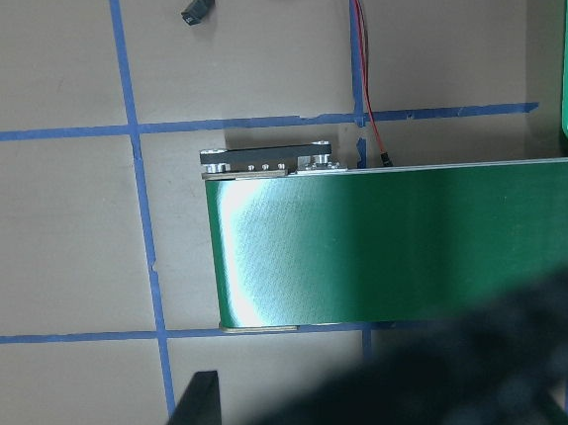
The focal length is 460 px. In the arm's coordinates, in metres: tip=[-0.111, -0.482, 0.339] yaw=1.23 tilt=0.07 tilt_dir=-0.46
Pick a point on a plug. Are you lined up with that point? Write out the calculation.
Plug: pixel (203, 4)
Where the gripper would land: (337, 220)
Offset right in the picture: about -0.124 m
Offset up in the picture: about 0.206 m
Picture right, in the arm's axes = (cos(yaw), sin(yaw)) = (cos(1.23), sin(1.23)) = (0.334, 0.942)
Picture up, in the arm's axes = (-sin(yaw), cos(yaw)) = (-0.942, 0.334)
Move = offset right * picture right + offset up * picture up = -0.124 * (0.334, 0.942) + 0.206 * (-0.942, 0.334) = (-0.235, -0.048) m
Goal = tip + move = (-0.111, -0.482) + (-0.235, -0.048) = (-0.346, -0.530) m
Length of the move = sqrt((-0.235)^2 + (-0.048)^2) = 0.240 m
Lined up (within 0.02 m)? 0.240 >= 0.02, so no
